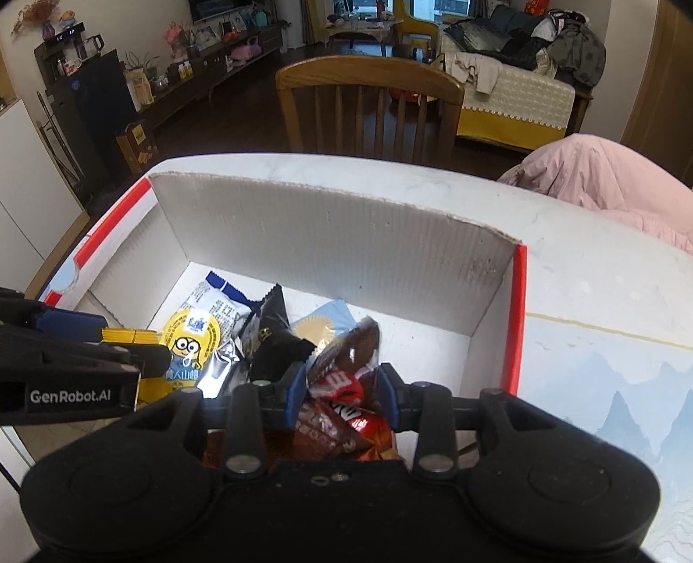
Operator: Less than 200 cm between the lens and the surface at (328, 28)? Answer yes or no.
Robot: no
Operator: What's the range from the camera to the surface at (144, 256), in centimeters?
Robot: 24.0
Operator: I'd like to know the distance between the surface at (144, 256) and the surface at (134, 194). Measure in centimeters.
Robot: 5.5
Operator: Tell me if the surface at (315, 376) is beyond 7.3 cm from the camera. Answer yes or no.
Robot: yes
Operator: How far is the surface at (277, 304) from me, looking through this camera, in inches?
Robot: 8.9
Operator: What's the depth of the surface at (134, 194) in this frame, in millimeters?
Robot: 213
